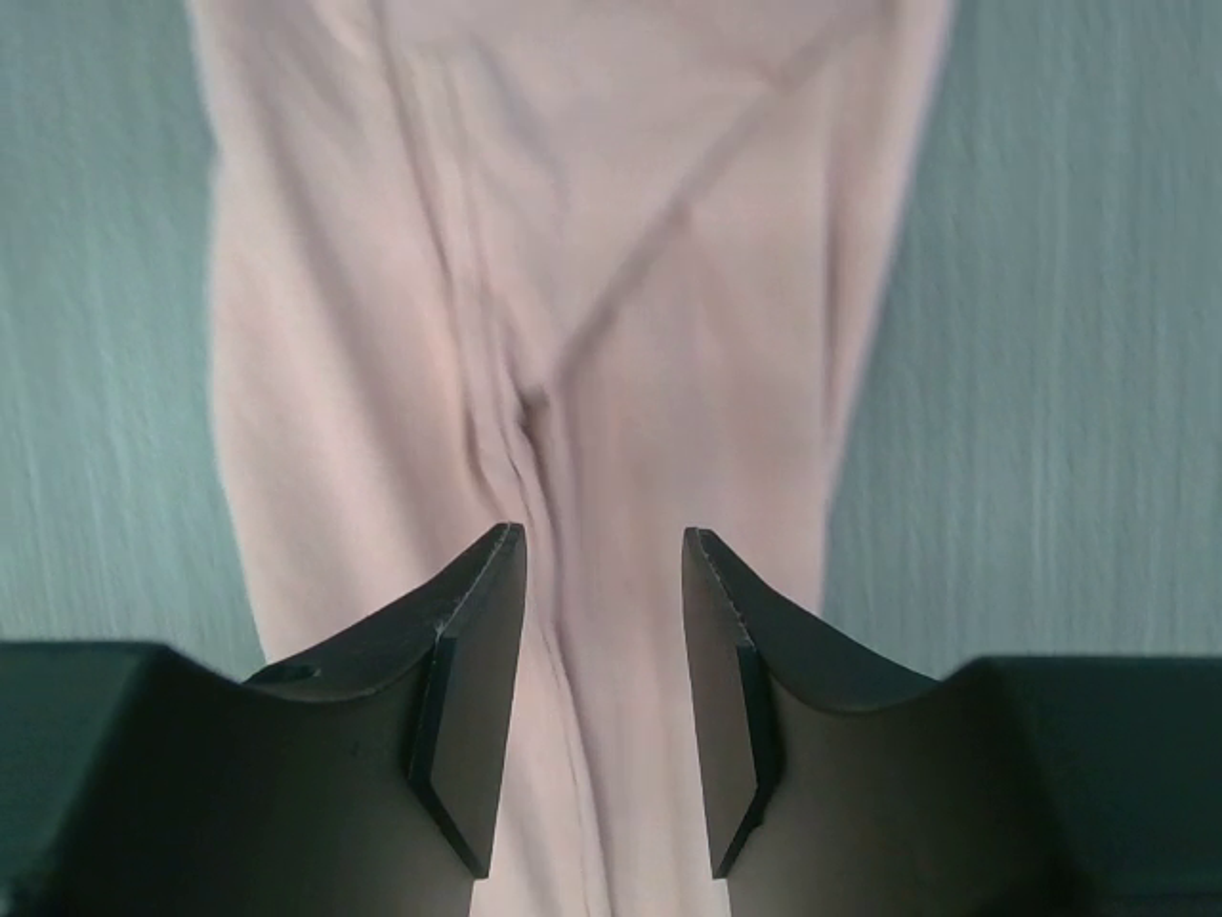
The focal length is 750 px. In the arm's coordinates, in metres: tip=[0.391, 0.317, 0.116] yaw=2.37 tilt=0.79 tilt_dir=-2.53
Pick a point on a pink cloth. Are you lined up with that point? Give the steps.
Pink cloth: pixel (554, 253)
Where the gripper would land if lowered vertically: (551, 483)
Error right in the image ~ 0.002 m
Error up in the image ~ 0.073 m
Image right, in the arm's axes = (cos(yaw), sin(yaw)) = (cos(2.37), sin(2.37)) = (-0.717, 0.697)
Image up, in the arm's axes = (-sin(yaw), cos(yaw)) = (-0.697, -0.717)
Move = error right * image right + error up * image up = 0.002 * (-0.717, 0.697) + 0.073 * (-0.697, -0.717) = (-0.052, -0.051) m
Goal = tip + move = (0.391, 0.317) + (-0.052, -0.051) = (0.339, 0.266) m
Distance to move = sqrt((-0.052)**2 + (-0.051)**2) = 0.073 m
Lined up (within 0.02 m)? 0.073 >= 0.02, so no
